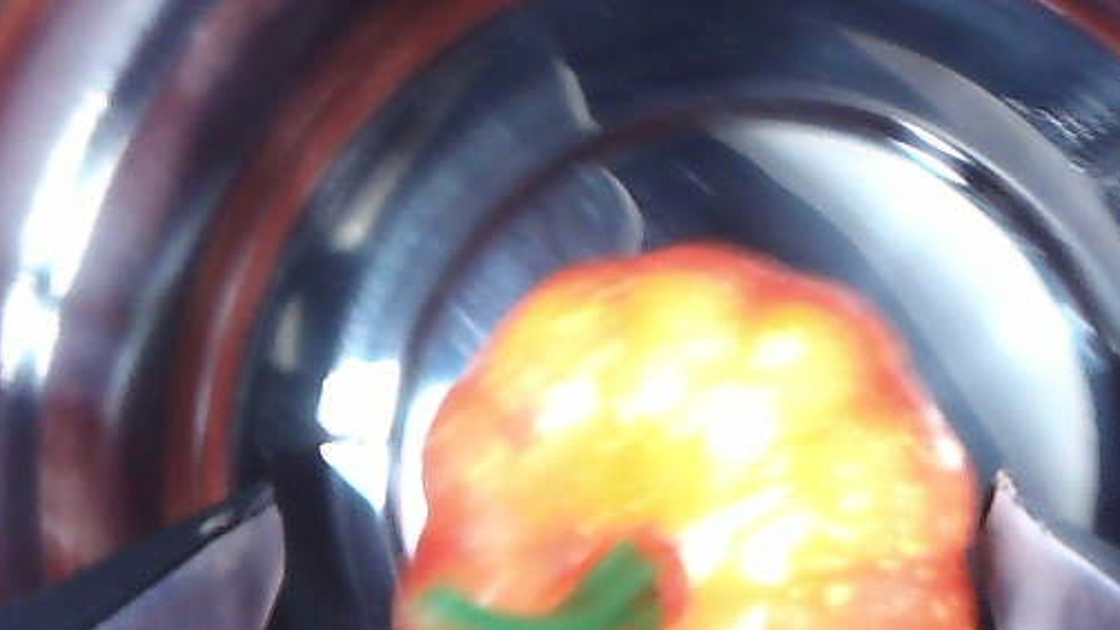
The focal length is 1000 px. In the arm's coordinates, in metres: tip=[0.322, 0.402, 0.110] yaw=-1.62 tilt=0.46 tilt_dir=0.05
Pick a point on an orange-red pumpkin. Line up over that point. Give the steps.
Orange-red pumpkin: pixel (695, 522)
Spot straight below the gripper: (633, 511)
Offset right in the image ≈ 0.007 m
Offset up in the image ≈ 0.001 m
Image right, in the arm's axes = (cos(yaw), sin(yaw)) = (cos(-1.62), sin(-1.62)) = (-0.049, -0.999)
Image up, in the arm's axes = (-sin(yaw), cos(yaw)) = (0.999, -0.049)
Move = offset right · image right + offset up · image up = 0.007 · (-0.049, -0.999) + 0.001 · (0.999, -0.049) = (0.001, -0.007) m
Goal = tip + move = (0.322, 0.402) + (0.001, -0.007) = (0.323, 0.395) m
Length of the move = √(0.001² + (-0.007)²) = 0.007 m
Lined up already (within 0.02 m)? 0.007 < 0.02, so yes
